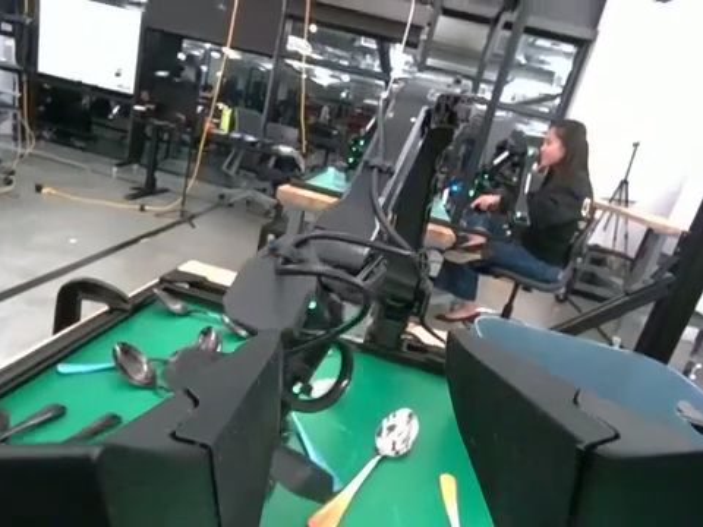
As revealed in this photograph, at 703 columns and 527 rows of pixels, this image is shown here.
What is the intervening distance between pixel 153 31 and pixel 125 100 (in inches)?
28.11

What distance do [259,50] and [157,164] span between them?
1505 millimetres

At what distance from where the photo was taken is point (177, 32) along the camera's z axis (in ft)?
14.709

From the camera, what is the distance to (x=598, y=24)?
4.465 meters

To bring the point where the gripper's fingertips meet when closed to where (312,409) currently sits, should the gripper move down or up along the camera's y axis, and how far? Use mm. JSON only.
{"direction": "down", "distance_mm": 100}

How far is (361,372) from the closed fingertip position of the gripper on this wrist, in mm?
570

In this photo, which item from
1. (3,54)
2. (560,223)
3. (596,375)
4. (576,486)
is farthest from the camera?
(3,54)

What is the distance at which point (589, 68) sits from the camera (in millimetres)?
4552

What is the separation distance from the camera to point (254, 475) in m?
0.078

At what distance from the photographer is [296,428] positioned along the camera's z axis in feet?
1.677

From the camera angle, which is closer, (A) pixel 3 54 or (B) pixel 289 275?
(B) pixel 289 275

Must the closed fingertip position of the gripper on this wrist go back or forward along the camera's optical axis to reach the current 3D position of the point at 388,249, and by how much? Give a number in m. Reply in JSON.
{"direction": "forward", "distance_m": 0.293}

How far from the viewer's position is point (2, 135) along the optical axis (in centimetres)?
413.0

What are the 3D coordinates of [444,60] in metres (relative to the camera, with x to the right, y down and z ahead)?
(0.890, -1.962, 4.662)

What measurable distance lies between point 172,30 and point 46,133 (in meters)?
1.743

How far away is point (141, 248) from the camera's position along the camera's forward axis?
3.087 m

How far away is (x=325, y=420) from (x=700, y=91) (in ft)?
15.961

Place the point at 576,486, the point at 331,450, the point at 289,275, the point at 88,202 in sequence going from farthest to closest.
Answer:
the point at 88,202 > the point at 331,450 > the point at 289,275 > the point at 576,486

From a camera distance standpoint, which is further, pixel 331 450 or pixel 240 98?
pixel 240 98

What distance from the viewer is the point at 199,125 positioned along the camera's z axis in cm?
368.7

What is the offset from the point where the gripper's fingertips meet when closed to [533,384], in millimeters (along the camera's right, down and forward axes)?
(26, -1, -31)

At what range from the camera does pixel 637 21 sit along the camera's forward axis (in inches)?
168.73

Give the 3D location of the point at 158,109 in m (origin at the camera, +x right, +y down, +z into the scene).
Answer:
(-1.543, -1.235, 3.700)

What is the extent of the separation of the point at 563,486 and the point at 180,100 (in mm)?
4044

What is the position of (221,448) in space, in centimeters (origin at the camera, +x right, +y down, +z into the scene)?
(-1.7, 2.4, 6.1)

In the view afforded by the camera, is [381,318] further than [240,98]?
No

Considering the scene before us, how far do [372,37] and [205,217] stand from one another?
2314mm
